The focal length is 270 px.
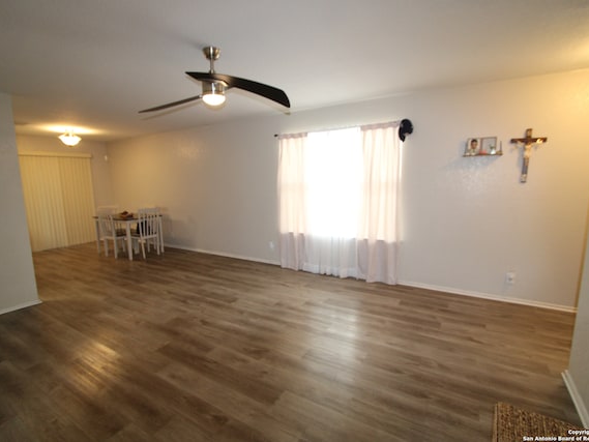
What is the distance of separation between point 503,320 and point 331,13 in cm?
321

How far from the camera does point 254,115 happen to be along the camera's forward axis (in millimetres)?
4492

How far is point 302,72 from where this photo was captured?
272cm

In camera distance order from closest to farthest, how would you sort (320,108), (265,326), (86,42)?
(86,42), (265,326), (320,108)

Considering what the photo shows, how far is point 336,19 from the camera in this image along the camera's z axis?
1.82 meters

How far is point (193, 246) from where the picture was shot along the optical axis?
5.81m

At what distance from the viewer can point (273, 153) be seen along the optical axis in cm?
458

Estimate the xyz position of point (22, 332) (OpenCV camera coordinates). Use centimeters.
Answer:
(-272, 112, 255)

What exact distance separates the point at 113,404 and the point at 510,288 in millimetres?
4028

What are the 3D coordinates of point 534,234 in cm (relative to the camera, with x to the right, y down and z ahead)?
(263, 15, 312)

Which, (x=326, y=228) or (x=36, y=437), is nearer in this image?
(x=36, y=437)

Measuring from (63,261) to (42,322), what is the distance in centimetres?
285

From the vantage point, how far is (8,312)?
298 cm

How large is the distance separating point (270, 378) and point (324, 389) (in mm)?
399

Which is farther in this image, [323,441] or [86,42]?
[86,42]

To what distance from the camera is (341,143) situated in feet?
13.0

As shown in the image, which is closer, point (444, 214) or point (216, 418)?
point (216, 418)

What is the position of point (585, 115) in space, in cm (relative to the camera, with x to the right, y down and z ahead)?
(287, -105, 284)

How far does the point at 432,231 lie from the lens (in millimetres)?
3575

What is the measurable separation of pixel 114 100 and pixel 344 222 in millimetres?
3522

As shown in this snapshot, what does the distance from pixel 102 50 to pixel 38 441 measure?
271 cm

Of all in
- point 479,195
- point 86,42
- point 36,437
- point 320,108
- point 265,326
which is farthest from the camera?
point 320,108

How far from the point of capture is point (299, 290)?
3.65m
